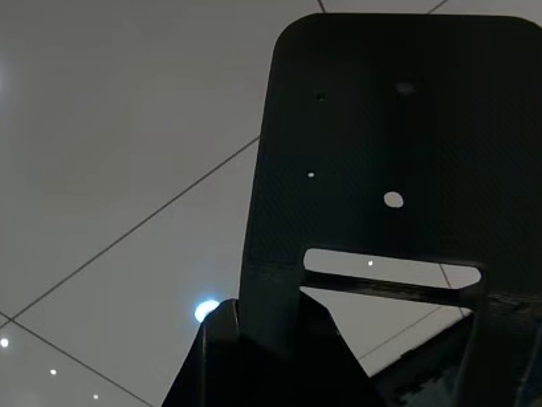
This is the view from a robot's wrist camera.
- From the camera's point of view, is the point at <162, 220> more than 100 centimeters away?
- no
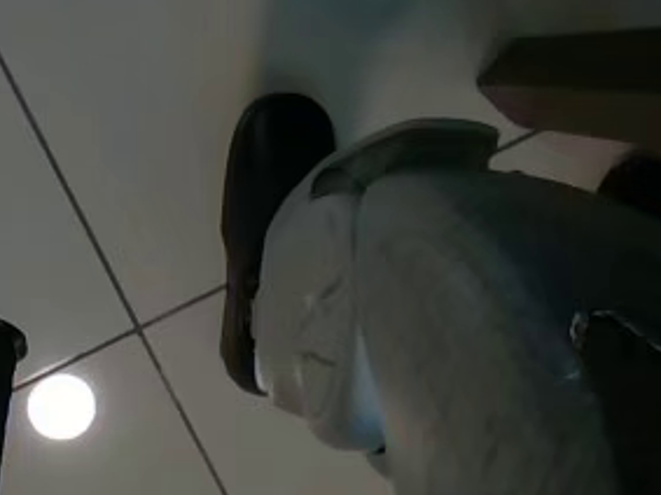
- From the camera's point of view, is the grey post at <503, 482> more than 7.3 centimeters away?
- yes
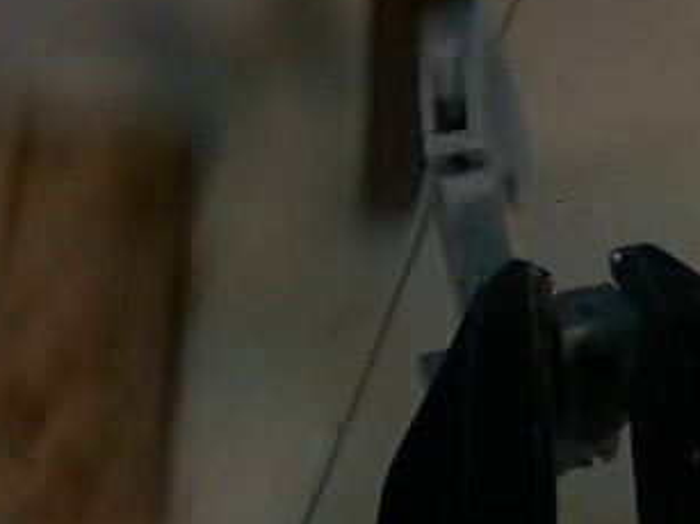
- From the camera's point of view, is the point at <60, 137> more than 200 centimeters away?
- no
